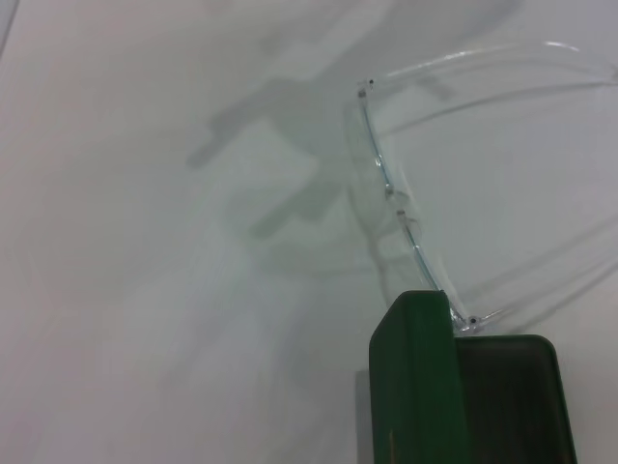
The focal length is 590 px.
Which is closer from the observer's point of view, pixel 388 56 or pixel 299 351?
pixel 299 351

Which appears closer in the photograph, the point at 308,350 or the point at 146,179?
the point at 308,350

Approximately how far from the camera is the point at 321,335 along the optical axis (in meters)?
0.32

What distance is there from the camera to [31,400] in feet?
1.12

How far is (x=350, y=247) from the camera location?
0.33 metres

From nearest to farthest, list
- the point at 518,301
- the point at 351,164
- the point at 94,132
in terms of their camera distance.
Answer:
the point at 518,301, the point at 351,164, the point at 94,132

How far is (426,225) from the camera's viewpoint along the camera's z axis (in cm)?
32.8

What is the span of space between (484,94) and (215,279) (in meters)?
0.20

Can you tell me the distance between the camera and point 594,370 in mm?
276

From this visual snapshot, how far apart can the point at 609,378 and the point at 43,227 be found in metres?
0.34

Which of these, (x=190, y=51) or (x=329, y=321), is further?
(x=190, y=51)

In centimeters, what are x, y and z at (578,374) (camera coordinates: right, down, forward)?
(12.8, 6.5, 27.7)

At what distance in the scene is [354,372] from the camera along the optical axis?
30.2 centimetres

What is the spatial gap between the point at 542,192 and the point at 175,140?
23.5cm

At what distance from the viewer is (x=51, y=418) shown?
0.33 m

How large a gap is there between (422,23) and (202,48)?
15.9 cm

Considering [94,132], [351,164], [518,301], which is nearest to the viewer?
[518,301]

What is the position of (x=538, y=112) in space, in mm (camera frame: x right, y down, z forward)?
(135, -70, 341)

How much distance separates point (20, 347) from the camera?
0.36 m

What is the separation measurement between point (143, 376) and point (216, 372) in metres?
0.04

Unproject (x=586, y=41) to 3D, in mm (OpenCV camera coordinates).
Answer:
(170, -116, 355)

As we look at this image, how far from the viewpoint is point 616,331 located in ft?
0.92

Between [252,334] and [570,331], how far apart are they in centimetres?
16.1
